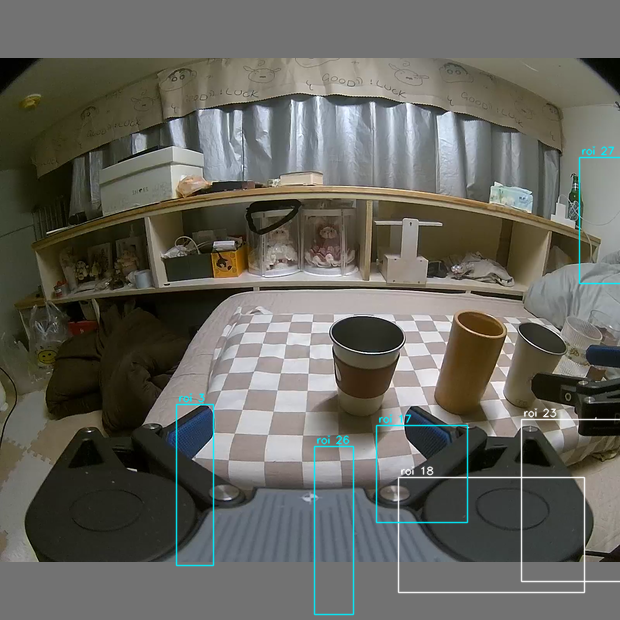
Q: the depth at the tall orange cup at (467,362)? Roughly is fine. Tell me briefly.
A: Depth: 30 centimetres.
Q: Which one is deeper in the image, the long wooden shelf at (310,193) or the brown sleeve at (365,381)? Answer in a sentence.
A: The long wooden shelf is further away.
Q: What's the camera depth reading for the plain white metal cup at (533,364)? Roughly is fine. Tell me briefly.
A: Close to 29 centimetres.
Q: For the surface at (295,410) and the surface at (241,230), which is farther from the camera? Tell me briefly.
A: The surface at (241,230), I'd say.
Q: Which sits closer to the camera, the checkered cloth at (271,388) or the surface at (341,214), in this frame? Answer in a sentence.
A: That would be the checkered cloth at (271,388).
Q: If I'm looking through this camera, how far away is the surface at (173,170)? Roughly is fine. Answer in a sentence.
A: I'd estimate 71 centimetres.
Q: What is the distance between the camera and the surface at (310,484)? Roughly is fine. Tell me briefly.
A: Roughly 27 centimetres from the viewpoint.
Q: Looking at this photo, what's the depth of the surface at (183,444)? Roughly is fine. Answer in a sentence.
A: I'd estimate 11 centimetres.
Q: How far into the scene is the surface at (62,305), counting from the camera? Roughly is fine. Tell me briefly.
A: Looks like 96 centimetres.
